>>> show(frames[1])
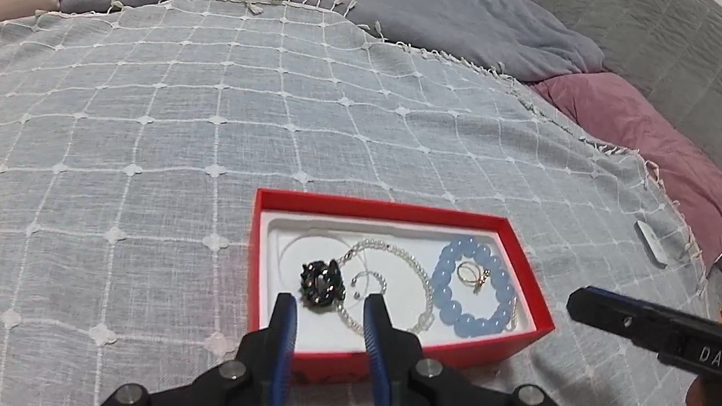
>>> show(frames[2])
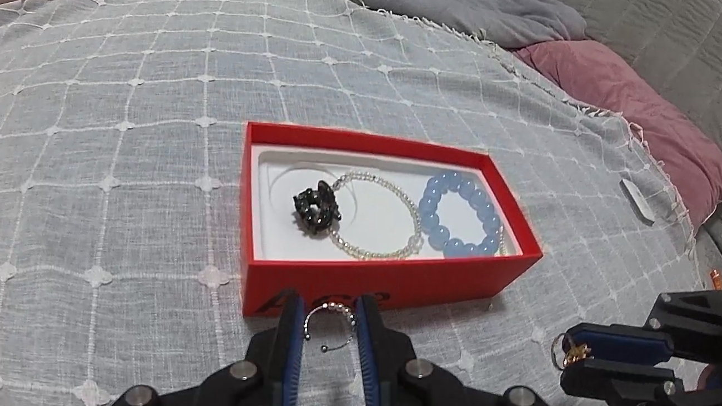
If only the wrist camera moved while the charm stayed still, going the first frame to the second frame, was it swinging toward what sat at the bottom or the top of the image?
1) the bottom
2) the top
1)
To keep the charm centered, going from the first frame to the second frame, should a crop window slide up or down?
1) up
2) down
1)
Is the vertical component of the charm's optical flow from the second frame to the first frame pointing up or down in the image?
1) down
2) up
1)
